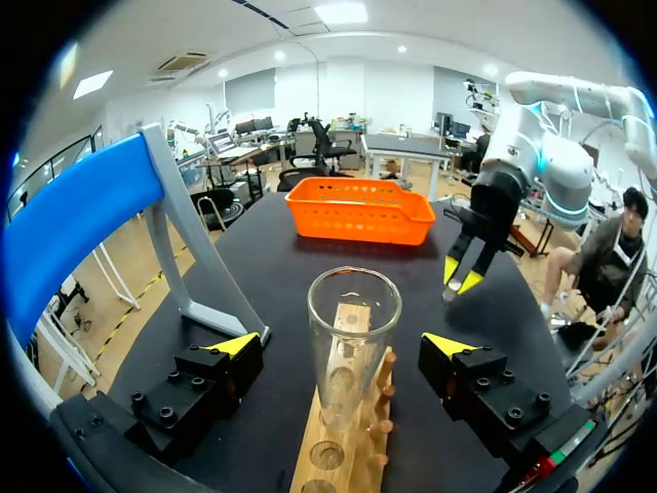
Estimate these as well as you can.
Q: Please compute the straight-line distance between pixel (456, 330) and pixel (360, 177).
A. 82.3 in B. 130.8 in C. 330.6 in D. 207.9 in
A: B
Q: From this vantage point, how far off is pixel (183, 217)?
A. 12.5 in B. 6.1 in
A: B
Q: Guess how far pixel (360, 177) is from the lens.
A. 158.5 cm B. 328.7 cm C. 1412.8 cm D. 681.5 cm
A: B
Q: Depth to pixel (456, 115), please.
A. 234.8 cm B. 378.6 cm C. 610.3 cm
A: B
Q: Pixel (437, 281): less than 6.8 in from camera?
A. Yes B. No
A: B
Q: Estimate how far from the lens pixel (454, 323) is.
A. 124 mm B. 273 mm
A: B
